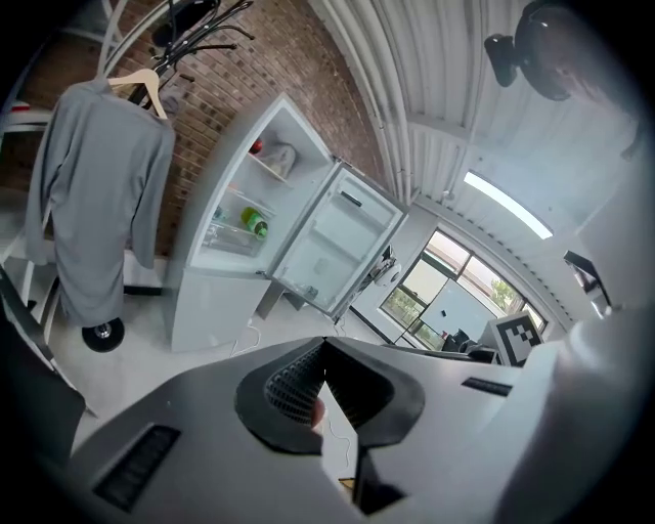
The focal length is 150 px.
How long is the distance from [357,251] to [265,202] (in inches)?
28.50

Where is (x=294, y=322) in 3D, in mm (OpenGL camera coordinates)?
(-400, -767, -1865)

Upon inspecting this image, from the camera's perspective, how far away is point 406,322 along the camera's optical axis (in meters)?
3.02

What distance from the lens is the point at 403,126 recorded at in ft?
4.22

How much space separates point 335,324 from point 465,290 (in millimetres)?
2488

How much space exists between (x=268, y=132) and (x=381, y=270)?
1913mm

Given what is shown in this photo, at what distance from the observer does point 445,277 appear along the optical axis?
2801 millimetres

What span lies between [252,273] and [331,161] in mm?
794

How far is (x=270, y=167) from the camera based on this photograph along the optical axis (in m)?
0.83

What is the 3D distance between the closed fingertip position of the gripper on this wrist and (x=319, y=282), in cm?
79.5

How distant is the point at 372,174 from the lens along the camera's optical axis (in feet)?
7.43

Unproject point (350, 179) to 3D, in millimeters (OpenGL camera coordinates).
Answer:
(135, 453, -778)

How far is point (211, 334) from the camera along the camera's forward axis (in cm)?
80.3

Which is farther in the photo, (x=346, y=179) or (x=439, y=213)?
(x=439, y=213)

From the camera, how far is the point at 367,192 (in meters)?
0.80

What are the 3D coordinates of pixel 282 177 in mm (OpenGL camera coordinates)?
(-277, 551, -908)

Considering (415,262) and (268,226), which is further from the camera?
(415,262)

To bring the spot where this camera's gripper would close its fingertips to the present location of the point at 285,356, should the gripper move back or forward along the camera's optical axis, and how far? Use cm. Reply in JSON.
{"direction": "back", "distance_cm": 3.3}

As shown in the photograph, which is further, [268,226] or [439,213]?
[439,213]

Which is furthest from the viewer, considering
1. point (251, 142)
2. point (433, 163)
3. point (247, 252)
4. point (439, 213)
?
point (439, 213)

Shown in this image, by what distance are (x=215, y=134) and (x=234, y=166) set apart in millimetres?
531

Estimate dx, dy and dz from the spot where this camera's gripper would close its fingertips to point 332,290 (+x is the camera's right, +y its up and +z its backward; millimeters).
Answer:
(29, -111, -798)

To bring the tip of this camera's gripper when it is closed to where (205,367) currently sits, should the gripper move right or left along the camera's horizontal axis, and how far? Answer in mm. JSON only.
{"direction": "left", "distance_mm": 67}

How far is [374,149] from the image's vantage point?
189.5cm

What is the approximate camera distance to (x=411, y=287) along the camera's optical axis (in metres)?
3.09

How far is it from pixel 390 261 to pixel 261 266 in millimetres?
1732

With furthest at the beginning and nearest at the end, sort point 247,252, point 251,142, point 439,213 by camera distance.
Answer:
point 439,213 > point 247,252 > point 251,142
